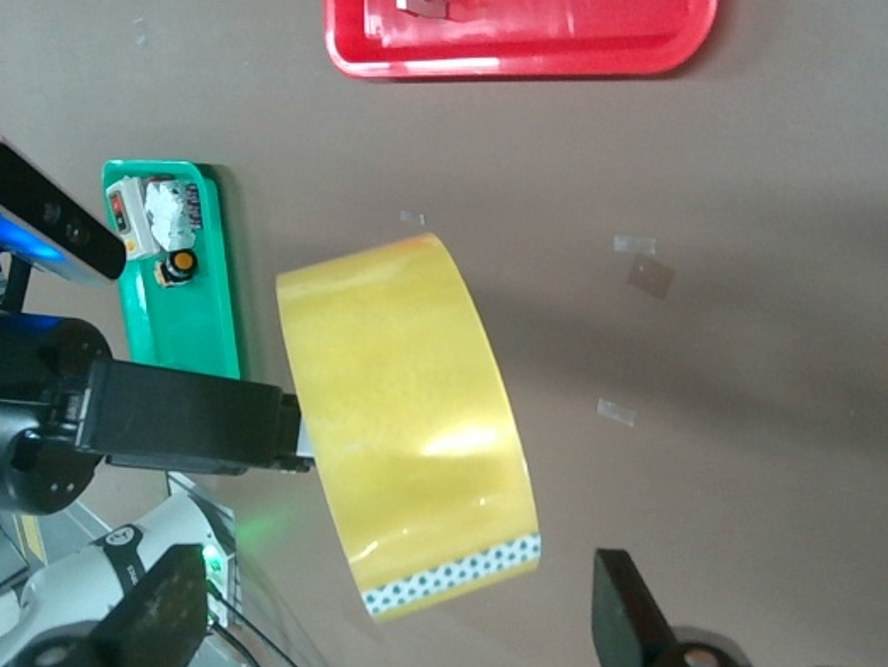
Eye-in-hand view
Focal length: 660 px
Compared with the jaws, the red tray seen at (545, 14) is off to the right.
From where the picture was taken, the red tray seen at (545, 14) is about forty-six centimetres away.
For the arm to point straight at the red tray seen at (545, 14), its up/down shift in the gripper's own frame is twenty-four centimetres up.
